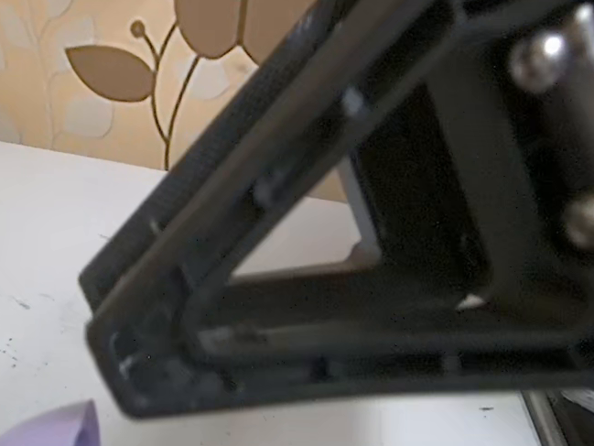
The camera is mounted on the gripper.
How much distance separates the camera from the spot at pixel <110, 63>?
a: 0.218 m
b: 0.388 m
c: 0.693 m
c
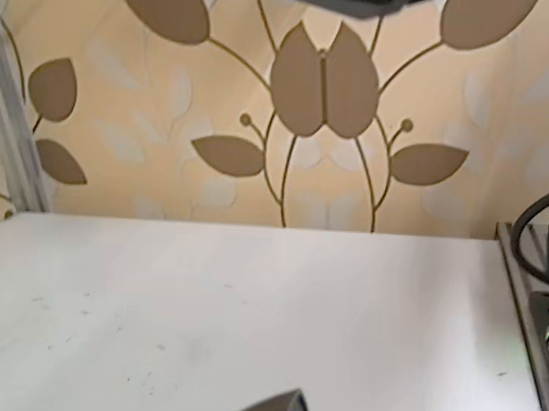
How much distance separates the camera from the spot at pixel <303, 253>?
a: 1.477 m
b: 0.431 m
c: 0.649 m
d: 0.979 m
c
